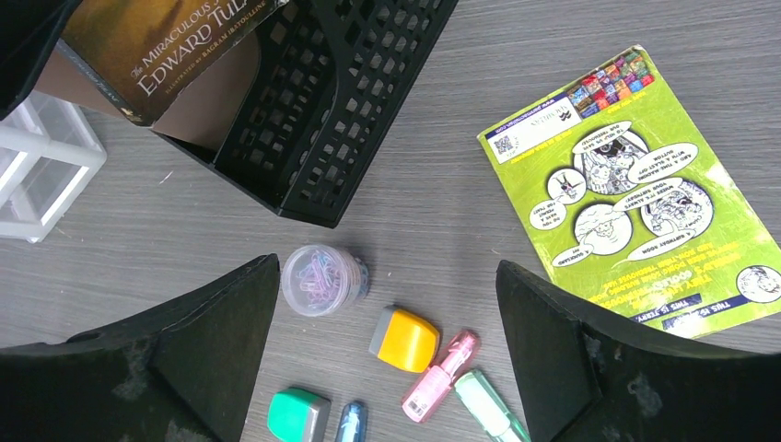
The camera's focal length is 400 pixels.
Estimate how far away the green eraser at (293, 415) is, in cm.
37.3
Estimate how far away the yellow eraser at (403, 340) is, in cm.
33.7
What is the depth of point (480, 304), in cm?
33.2
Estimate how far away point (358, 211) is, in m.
0.38
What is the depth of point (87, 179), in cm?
52.5
